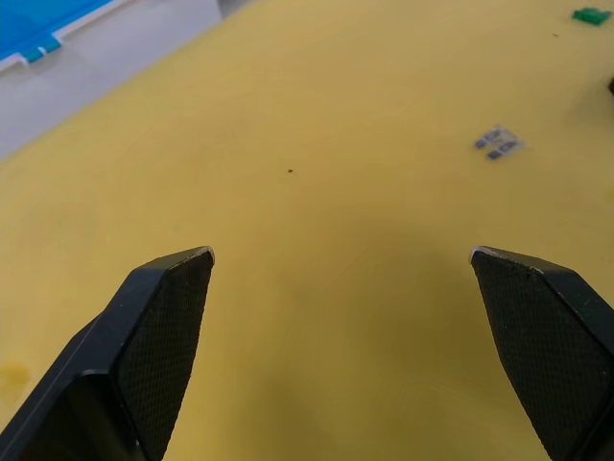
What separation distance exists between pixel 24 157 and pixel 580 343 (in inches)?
12.31

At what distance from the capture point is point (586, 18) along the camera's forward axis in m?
0.23

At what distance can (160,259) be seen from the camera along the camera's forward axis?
0.08m

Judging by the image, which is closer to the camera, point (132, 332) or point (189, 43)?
point (132, 332)

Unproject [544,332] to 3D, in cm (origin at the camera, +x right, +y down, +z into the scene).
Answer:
(4.6, 2.0, 7.1)

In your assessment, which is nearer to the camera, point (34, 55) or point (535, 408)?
point (535, 408)

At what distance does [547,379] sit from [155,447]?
0.07 m

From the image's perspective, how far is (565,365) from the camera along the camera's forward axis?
0.06m

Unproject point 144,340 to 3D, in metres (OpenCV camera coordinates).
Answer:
(-0.027, 0.019, 0.062)

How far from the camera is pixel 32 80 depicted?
10.01 inches

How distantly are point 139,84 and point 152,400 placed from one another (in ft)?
0.92

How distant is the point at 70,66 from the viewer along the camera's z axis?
0.27 meters

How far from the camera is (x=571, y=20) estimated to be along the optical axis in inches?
9.21

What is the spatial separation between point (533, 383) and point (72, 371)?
83 mm

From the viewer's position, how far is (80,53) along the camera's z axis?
0.886ft

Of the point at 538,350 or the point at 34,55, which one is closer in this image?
the point at 538,350

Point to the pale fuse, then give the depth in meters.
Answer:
(496, 143), 0.181 meters

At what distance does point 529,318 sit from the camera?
7.5 centimetres
